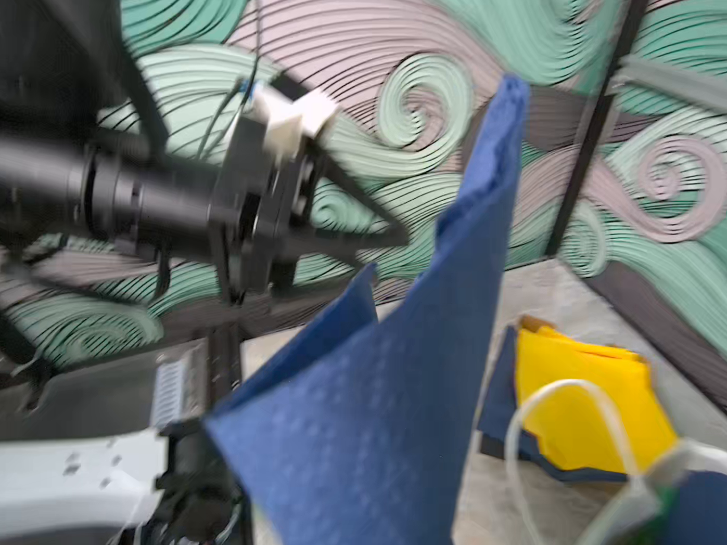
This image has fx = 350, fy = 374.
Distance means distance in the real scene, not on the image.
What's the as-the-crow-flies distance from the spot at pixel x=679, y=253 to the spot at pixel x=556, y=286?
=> 222 mm
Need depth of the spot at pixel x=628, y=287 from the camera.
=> 669 mm
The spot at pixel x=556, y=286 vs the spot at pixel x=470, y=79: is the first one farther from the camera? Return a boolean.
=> true
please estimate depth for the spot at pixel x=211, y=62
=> 453 mm
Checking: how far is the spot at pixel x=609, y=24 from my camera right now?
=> 557 mm
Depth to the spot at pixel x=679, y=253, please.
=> 562 mm
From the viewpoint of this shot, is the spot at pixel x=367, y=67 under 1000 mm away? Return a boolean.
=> true
